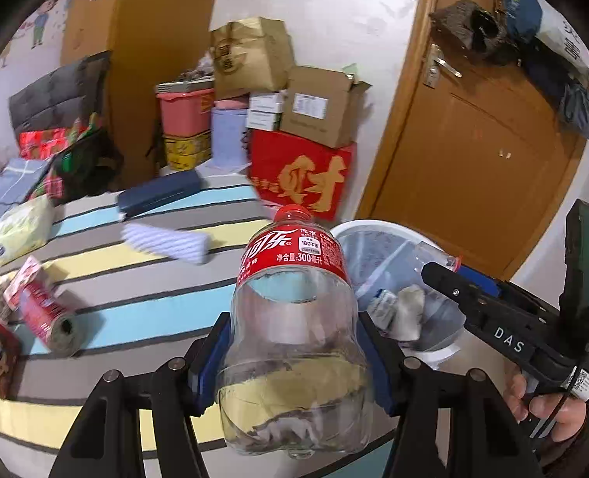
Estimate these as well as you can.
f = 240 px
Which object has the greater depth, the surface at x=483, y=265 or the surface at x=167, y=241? surface at x=483, y=265
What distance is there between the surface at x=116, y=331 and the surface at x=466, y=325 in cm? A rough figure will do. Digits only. 28
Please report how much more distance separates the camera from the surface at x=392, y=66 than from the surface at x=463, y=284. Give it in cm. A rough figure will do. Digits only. 53
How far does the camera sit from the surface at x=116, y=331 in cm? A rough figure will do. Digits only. 17
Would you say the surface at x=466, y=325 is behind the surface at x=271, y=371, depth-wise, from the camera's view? Yes
